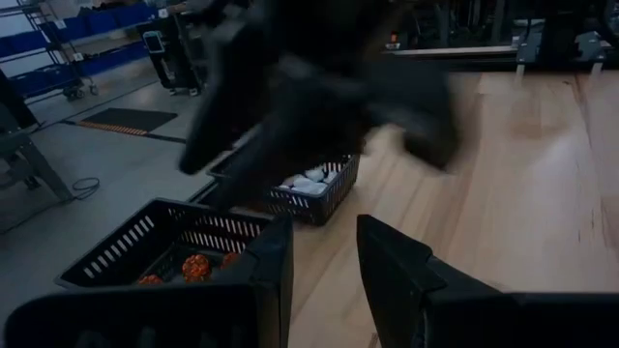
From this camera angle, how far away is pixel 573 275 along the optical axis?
0.757 feet

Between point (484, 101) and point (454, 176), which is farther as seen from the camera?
point (484, 101)

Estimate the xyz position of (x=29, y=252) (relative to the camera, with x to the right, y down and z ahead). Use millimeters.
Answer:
(-1579, 422, 1735)

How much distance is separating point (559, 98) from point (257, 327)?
0.587 m

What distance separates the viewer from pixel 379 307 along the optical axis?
0.083 metres

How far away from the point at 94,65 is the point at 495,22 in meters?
4.975

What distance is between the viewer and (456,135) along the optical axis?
112 millimetres

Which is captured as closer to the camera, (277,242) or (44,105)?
(277,242)

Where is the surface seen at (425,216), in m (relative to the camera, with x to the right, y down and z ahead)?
(0.112, 0.038, 0.309)

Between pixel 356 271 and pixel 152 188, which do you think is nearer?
pixel 356 271

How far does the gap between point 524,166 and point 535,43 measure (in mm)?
408

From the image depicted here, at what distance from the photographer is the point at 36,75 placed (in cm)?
402.2

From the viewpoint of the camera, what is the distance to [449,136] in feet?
0.357

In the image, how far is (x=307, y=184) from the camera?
0.371 metres

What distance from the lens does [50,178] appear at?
2.134 metres

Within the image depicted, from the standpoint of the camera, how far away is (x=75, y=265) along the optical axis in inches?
10.05

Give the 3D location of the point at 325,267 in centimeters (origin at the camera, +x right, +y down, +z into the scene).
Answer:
(1.2, 7.9, 27.7)

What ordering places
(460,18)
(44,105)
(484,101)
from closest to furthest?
(484,101) → (460,18) → (44,105)

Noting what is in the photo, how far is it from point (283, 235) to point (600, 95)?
0.582 metres

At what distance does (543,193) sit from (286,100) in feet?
0.982

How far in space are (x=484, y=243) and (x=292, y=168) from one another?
0.669 ft

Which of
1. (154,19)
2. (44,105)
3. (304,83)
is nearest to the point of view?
(304,83)

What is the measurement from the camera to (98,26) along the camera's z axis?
4090mm
